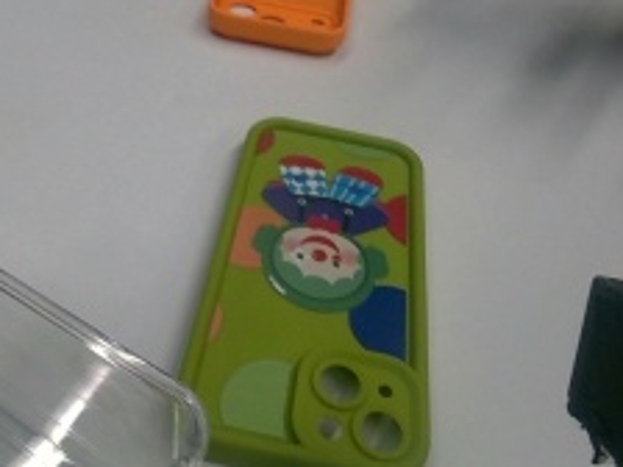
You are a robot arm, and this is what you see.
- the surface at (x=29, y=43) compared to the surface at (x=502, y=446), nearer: The surface at (x=502, y=446).
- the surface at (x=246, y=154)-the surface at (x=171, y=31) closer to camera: The surface at (x=246, y=154).
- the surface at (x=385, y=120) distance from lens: 302 mm.
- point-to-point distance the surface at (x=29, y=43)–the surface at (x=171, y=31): 74 mm.
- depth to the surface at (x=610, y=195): 295 mm.
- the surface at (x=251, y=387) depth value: 176 mm.
